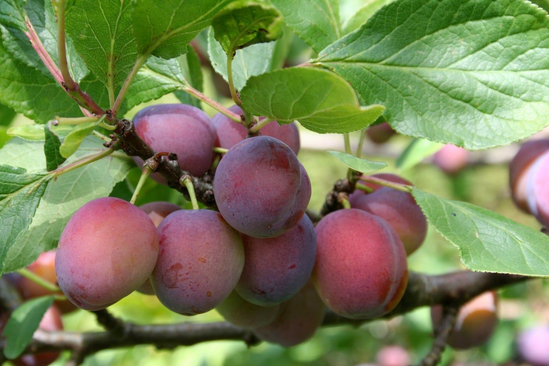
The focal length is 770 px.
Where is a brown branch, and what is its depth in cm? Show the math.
Location: (163, 165)
Opposite edges: (116, 129), (214, 201)
Size in pixels = √((214 − 116)² + (201 − 129)²) = 122 px
True size ≈ 5.0 cm
Depth = focal length × true size / size in pixels = 770 × 5.0 / 122 = 31.6 cm
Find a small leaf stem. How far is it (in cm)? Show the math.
Location: (84, 161)
Opposite edges: (53, 174), (116, 148)
Size in pixels = √((116 − 53)² + (174 − 148)²) = 68 px
True size ≈ 2.8 cm
Depth = focal length × true size / size in pixels = 770 × 2.8 / 68 = 31.7 cm
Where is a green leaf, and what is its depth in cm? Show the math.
Location: (308, 100)
Opposite edges: (242, 88), (380, 114)
Size in pixels = √((380 − 242)² + (114 − 88)²) = 140 px
True size ≈ 4.9 cm
Depth = focal length × true size / size in pixels = 770 × 4.9 / 140 = 27.0 cm
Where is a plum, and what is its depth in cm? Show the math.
Location: (105, 253)
Opposite edges: (73, 303), (135, 205)
Size in pixels = √((135 − 73)² + (303 − 205)²) = 116 px
True size ≈ 4.3 cm
Depth = focal length × true size / size in pixels = 770 × 4.3 / 116 = 28.5 cm
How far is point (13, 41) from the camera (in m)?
0.316
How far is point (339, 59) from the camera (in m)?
0.318
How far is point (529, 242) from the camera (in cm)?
31.8
